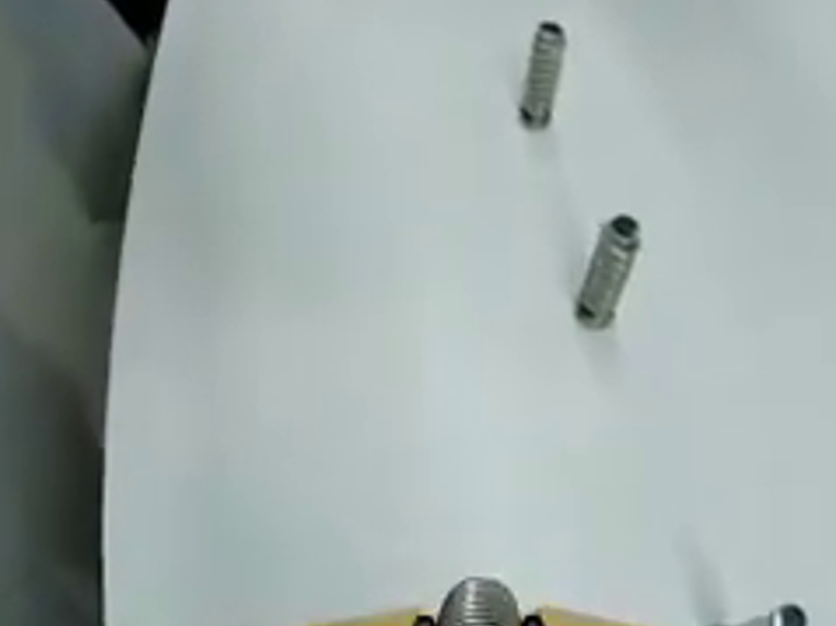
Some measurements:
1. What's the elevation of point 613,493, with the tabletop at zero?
roughly 0 millimeters
